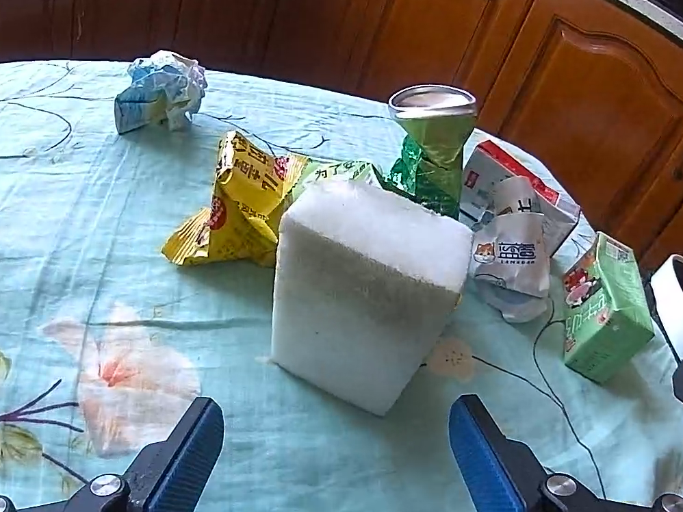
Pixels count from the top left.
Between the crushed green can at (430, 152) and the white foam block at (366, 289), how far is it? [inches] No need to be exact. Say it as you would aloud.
five inches

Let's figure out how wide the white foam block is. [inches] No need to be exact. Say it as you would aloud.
two inches

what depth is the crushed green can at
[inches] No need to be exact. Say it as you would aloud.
eight inches

